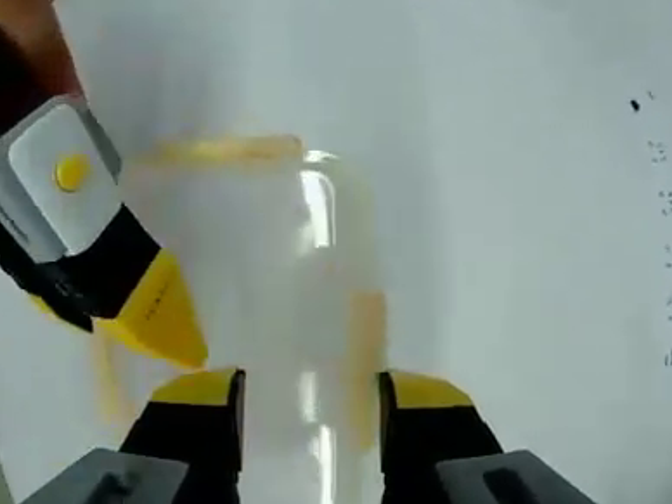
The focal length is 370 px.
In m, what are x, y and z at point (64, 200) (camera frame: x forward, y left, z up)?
(0.059, 0.055, 0.009)

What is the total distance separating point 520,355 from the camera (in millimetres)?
202

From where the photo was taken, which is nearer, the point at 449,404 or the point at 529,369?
the point at 449,404

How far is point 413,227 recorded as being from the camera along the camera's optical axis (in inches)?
8.12

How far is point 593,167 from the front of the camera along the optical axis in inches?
8.22

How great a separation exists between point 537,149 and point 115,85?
301 millimetres

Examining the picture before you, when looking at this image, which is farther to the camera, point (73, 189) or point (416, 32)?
point (416, 32)

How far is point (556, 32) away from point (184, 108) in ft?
0.957

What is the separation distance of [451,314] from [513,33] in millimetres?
207

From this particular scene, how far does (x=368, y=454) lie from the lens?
0.199 metres

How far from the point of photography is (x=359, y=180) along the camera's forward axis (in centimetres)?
20.8

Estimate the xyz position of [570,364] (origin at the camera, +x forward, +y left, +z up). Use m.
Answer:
(0.201, -0.157, -0.079)

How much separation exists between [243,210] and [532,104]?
0.204 m

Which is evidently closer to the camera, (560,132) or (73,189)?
(73,189)

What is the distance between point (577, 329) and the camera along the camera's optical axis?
0.203 meters

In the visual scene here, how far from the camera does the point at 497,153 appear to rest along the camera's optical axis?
20.9cm

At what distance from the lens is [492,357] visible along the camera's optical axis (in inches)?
7.95
